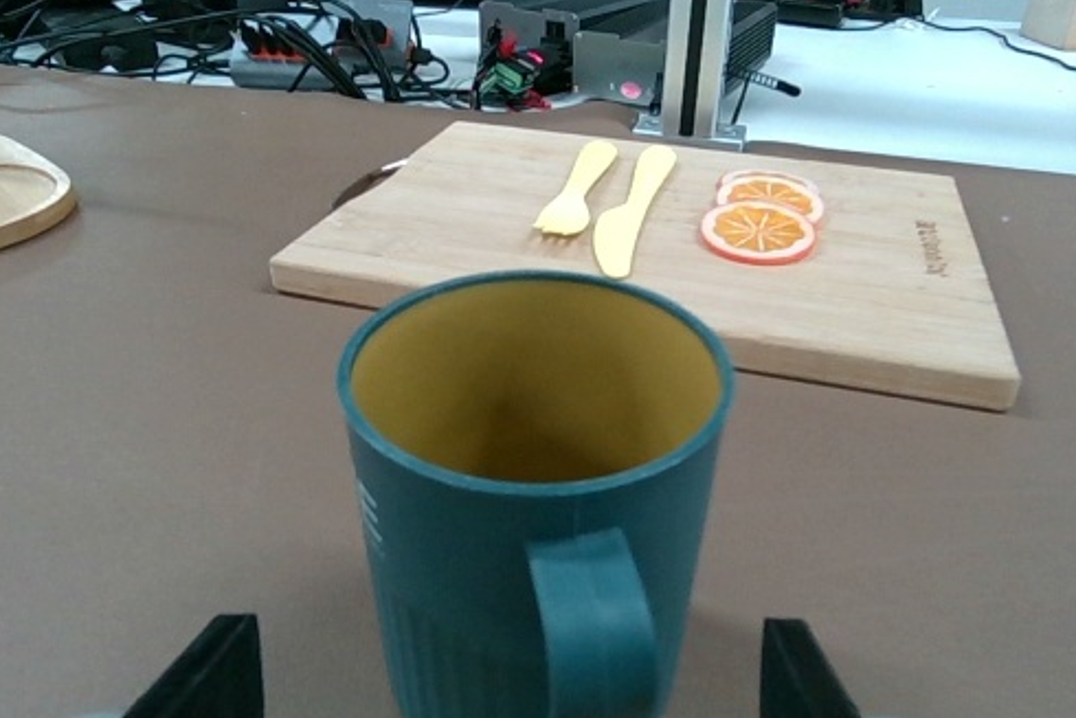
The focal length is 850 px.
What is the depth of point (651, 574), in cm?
16.7
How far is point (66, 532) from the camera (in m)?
0.27
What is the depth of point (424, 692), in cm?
19.0
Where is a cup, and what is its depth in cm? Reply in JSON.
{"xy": [536, 413], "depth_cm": 22.7}
